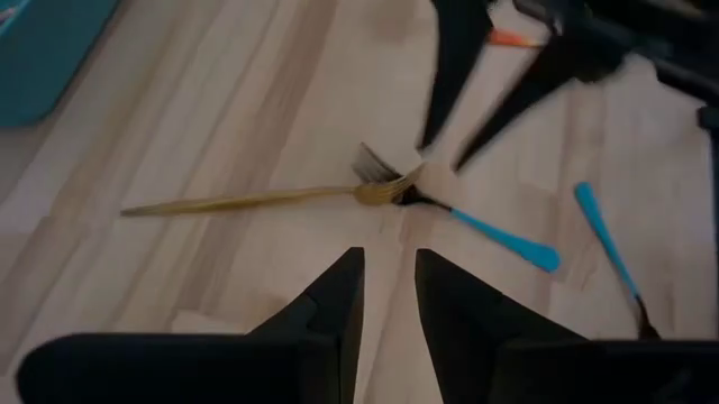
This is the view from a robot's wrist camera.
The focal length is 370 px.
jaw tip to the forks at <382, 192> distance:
0.179 meters
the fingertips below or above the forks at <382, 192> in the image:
below
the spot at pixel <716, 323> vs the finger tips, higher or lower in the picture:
lower
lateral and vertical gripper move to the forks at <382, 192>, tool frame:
right by 0.005 meters and down by 0.033 meters
